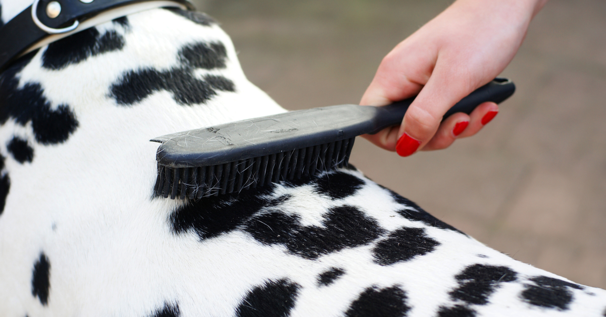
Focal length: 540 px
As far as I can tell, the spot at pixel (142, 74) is 34cm from the camera.
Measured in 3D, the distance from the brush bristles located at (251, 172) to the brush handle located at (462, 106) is 19cm.
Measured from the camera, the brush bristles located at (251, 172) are 32cm away.
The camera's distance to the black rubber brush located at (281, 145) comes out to 31cm.
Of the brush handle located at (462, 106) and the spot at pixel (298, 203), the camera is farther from the brush handle located at (462, 106).
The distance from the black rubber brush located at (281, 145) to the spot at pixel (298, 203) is 4cm.
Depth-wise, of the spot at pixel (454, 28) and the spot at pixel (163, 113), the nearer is the spot at pixel (163, 113).
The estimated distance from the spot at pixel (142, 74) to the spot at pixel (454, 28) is 23cm.
